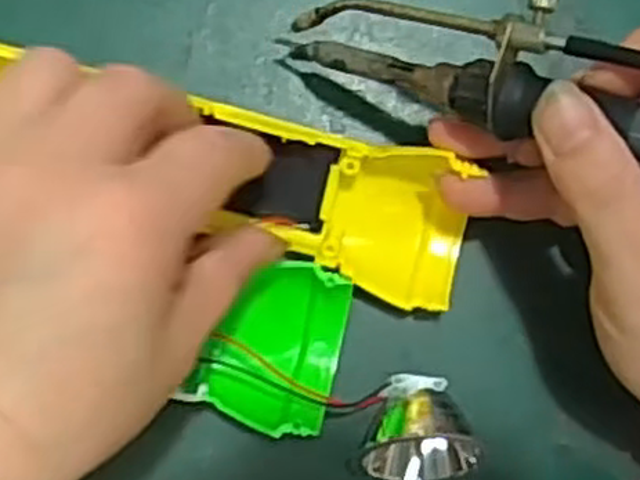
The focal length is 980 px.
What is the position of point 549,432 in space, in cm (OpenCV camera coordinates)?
(7.9, 6.6, 33.1)

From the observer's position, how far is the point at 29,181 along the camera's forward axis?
0.744 feet

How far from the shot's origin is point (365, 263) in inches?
12.69

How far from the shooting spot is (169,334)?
24.5cm

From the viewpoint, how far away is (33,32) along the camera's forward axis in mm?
335

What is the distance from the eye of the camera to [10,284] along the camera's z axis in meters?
0.217

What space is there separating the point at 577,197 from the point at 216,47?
144 millimetres

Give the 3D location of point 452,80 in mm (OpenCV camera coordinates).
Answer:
(38, -46, 280)

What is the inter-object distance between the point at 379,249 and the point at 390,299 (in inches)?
0.69

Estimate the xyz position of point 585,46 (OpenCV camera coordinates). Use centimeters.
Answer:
(7.2, -5.2, 26.0)

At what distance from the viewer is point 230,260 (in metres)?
0.273

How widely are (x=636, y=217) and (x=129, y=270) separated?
0.413 ft

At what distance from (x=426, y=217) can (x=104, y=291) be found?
0.449 ft

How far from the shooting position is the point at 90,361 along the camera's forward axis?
0.221 metres

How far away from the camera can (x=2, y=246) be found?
0.720 feet

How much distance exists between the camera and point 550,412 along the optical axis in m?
0.332

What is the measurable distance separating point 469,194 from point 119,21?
13.2 cm
